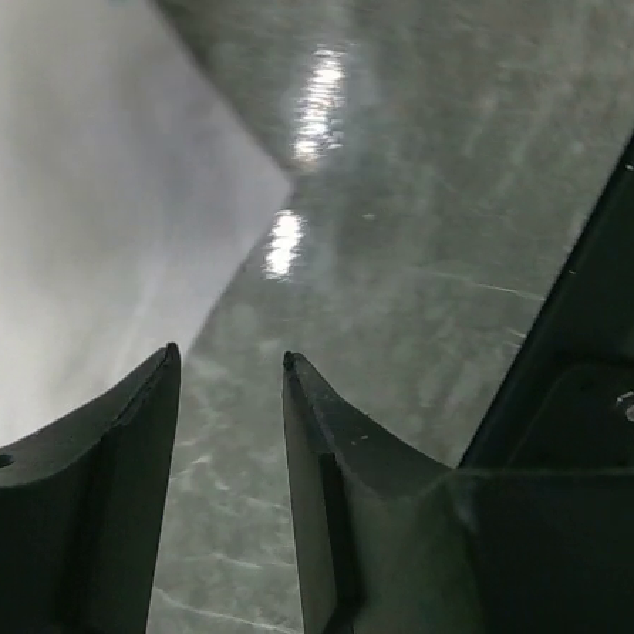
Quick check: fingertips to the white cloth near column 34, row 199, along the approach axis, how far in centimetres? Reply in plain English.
5.5 centimeters more.

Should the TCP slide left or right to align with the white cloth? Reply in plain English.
The answer is left.

